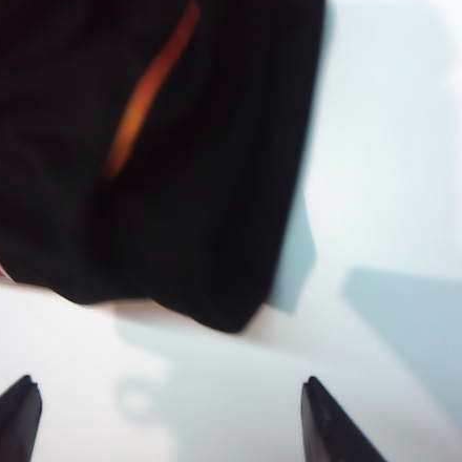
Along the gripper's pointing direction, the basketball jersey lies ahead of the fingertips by 5.0 in.
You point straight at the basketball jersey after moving 1.8 in to the left and 0.3 in up.
